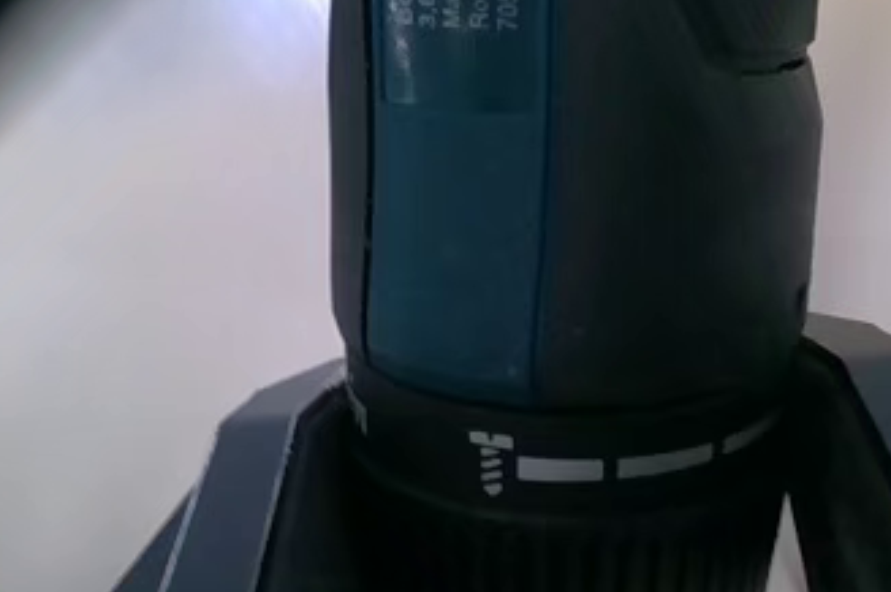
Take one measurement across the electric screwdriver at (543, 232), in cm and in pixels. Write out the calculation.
Physical size: about 3.5 cm
Edge pixels: (335, 232), (810, 232)
Size in the image = 810 - 335 = 475 px
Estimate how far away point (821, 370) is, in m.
0.08
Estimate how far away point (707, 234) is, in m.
0.07
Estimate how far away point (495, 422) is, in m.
0.07
